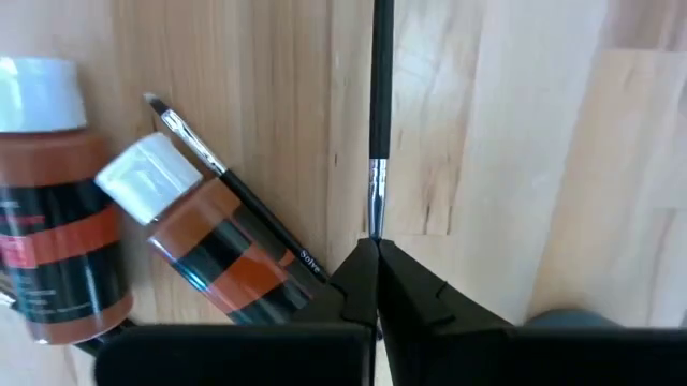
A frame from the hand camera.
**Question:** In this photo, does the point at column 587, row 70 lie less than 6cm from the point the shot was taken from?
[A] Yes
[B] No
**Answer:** B

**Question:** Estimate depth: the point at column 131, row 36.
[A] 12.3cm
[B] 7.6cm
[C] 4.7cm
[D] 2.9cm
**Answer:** A

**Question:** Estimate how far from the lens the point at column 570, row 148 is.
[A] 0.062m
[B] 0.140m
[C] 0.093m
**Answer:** B

